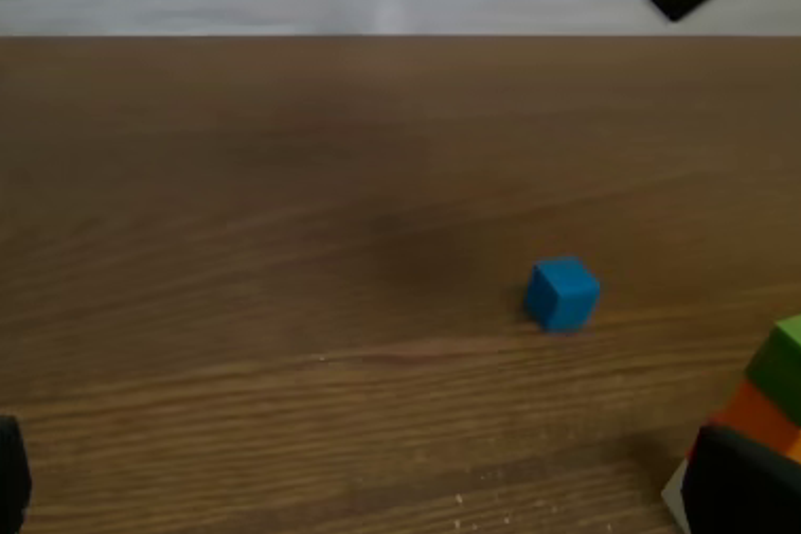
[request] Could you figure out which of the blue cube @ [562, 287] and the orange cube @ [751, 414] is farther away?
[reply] The blue cube, I'd say.
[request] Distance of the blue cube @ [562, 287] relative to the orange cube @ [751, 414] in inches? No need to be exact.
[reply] Roughly 5 in in a straight line.
